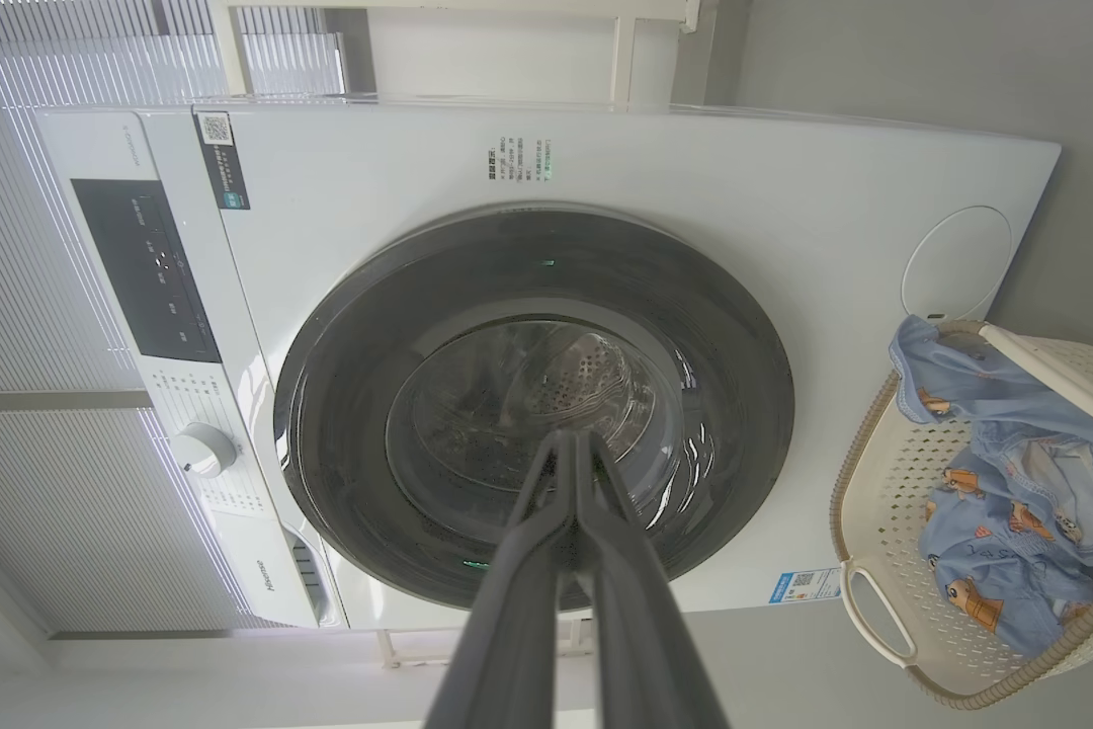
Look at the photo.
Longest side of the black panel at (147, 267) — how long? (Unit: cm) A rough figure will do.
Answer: Around 15 cm
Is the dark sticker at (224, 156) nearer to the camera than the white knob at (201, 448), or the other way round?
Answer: The dark sticker
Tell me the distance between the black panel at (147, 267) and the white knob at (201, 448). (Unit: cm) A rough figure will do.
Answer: Around 17 cm
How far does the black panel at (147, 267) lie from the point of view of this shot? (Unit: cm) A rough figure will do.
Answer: Around 38 cm
